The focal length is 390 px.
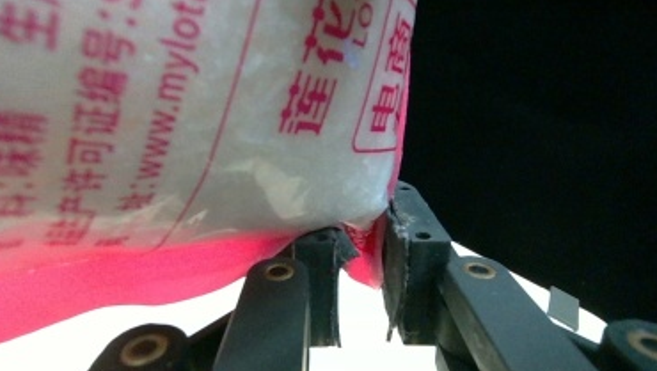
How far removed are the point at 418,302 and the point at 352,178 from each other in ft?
0.10

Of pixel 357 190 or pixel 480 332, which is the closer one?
pixel 480 332

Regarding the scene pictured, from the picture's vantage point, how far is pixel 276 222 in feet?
0.25

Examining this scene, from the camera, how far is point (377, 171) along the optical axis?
0.266ft

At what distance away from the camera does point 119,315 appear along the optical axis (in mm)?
166

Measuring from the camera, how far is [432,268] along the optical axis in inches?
3.10

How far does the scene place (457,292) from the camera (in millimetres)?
69

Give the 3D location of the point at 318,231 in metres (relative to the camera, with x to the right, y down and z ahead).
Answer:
(-0.002, 0.010, 0.084)

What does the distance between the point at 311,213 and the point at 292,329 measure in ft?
0.09

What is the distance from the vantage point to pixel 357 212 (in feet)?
0.28

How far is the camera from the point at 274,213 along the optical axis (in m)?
0.07

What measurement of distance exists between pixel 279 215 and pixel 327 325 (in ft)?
0.09

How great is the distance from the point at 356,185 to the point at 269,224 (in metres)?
0.02

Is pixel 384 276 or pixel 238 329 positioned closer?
pixel 238 329

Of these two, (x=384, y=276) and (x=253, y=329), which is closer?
(x=253, y=329)

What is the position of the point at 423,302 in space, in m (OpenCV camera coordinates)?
(0.020, 0.025, 0.081)

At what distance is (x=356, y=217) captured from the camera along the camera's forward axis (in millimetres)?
85

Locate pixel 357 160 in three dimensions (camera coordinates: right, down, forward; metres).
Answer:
(0.006, -0.005, 0.076)

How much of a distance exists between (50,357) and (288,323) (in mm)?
136

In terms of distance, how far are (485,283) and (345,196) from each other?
31 millimetres

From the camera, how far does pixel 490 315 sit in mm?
61
